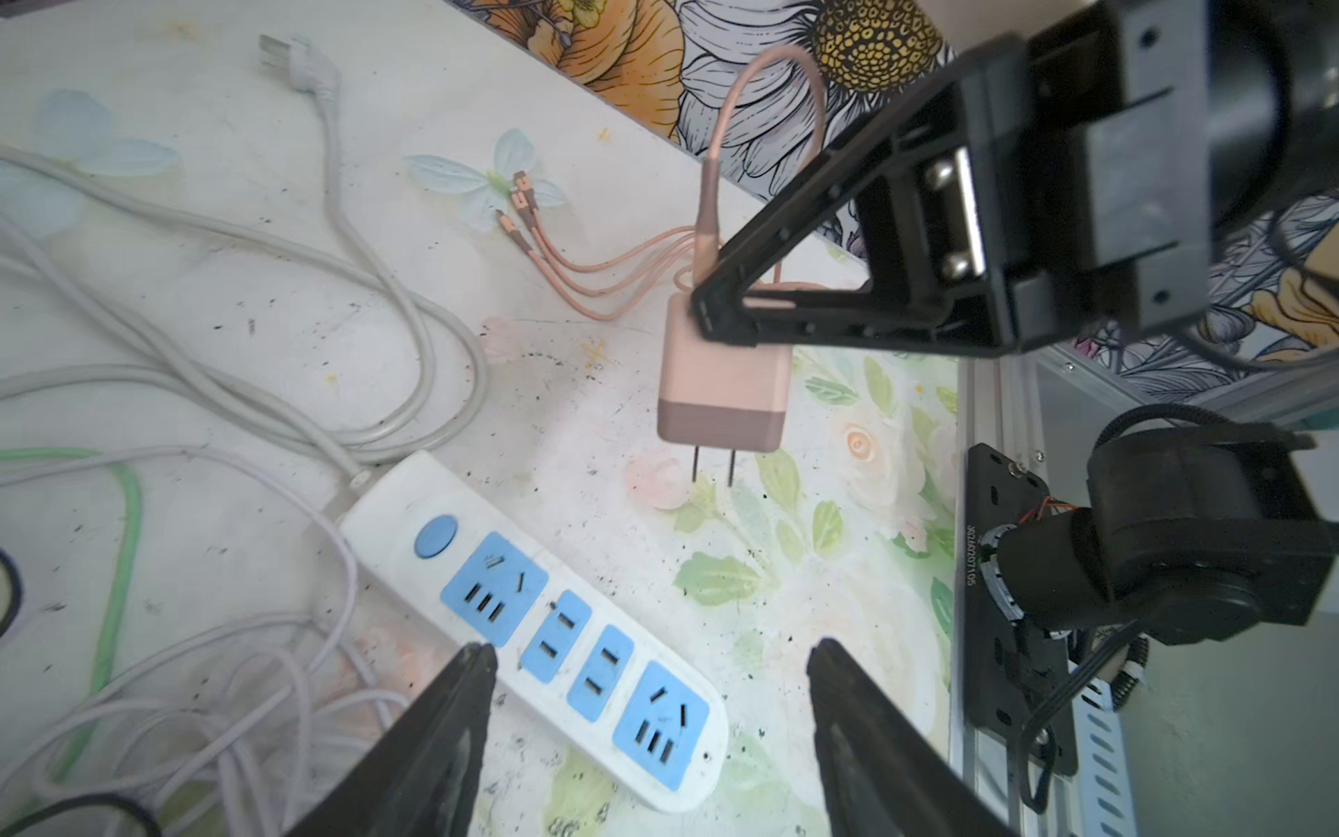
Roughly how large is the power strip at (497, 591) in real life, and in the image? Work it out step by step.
Real span ~ 19.0 cm
Edge pixels: (372, 487), (718, 777)
Span in the image = sqrt((718 - 372)**2 + (777 - 487)**2) = 451 px
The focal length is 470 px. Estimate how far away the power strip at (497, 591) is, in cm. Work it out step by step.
Distance = focal length * real span / span in the image = 470 * 19.0 / 451 = 19.8 cm
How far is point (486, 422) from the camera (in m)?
0.270
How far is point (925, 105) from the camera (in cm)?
10.7
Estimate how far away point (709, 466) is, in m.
0.303
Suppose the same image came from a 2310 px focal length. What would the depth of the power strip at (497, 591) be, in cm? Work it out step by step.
Distance = focal length * real span / span in the image = 2310 * 19.0 / 451 = 97.3 cm
